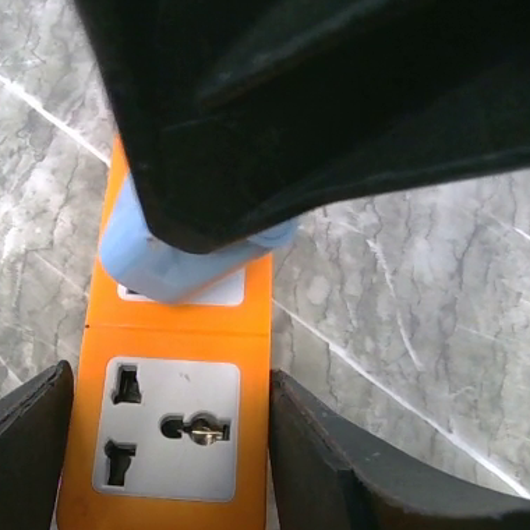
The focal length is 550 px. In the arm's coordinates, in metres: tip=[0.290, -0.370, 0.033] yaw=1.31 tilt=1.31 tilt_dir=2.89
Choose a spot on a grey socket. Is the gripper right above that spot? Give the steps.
Grey socket: pixel (170, 433)
Spot straight below the gripper: (167, 380)
Error right in the image ≈ 0.002 m
Error up in the image ≈ -0.017 m
Image right, in the arm's axes = (cos(yaw), sin(yaw)) = (cos(1.31), sin(1.31)) = (0.258, 0.966)
Image up, in the arm's axes = (-sin(yaw), cos(yaw)) = (-0.966, 0.258)
Move = error right × image right + error up × image up = 0.002 × (0.258, 0.966) + (-0.017) × (-0.966, 0.258) = (0.017, -0.002) m
Target = tip + move = (0.290, -0.370) + (0.017, -0.002) = (0.307, -0.372) m
Length of the move = √(0.017² + (-0.002)²) = 0.017 m
Lined up (within 0.02 m)? 0.017 < 0.02, so yes
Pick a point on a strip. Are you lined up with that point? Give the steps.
Strip: pixel (163, 515)
Spot straight below the gripper: (167, 380)
Error right in the image ≈ 0.001 m
Error up in the image ≈ -0.036 m
Image right, in the arm's axes = (cos(yaw), sin(yaw)) = (cos(1.31), sin(1.31)) = (0.258, 0.966)
Image up, in the arm's axes = (-sin(yaw), cos(yaw)) = (-0.966, 0.258)
Move = error right × image right + error up × image up = 0.001 × (0.258, 0.966) + (-0.036) × (-0.966, 0.258) = (0.035, -0.008) m
Target = tip + move = (0.290, -0.370) + (0.035, -0.008) = (0.325, -0.378) m
Length of the move = √(0.035² + (-0.008)²) = 0.036 m
Lined up (within 0.02 m)? 0.036 ≥ 0.02, so no
